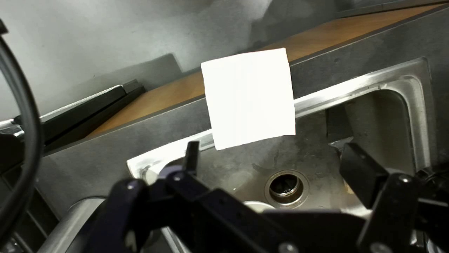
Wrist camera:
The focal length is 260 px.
the white paper towel near [247, 77] distance to camera:
42cm
true width of the white paper towel near [247, 77]:
14cm
